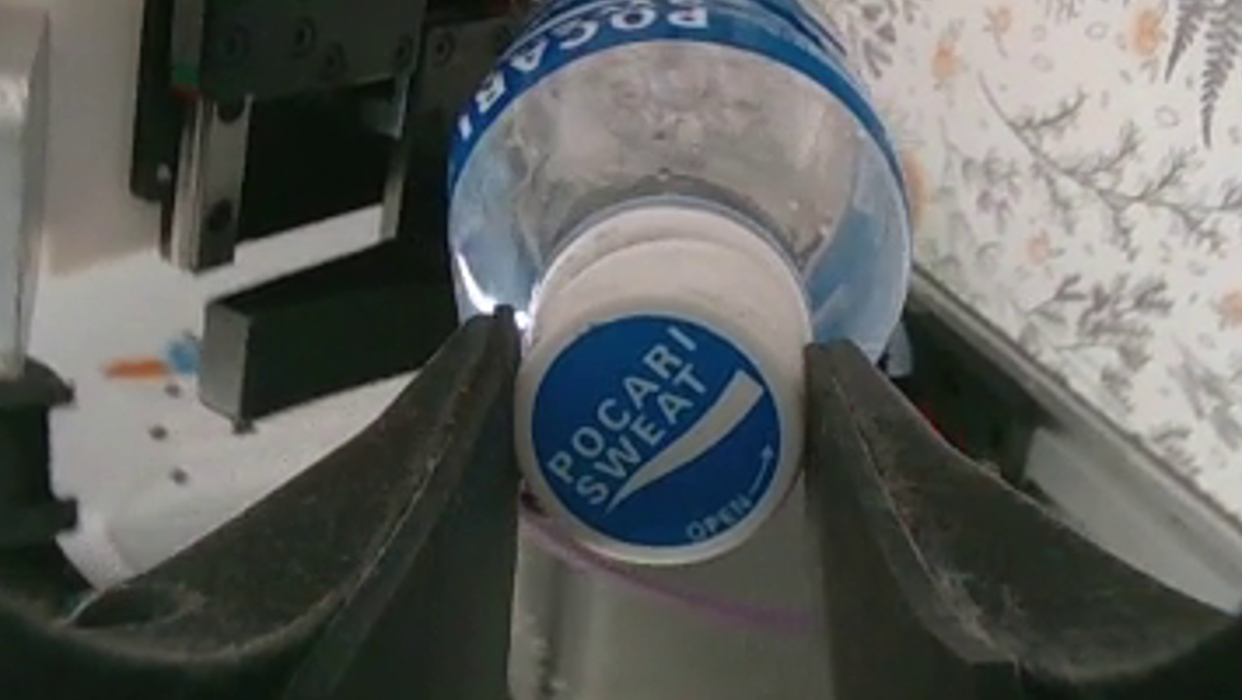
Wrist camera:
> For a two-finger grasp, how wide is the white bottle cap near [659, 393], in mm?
About 27 mm
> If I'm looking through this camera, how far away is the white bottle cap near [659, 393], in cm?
About 13.1 cm
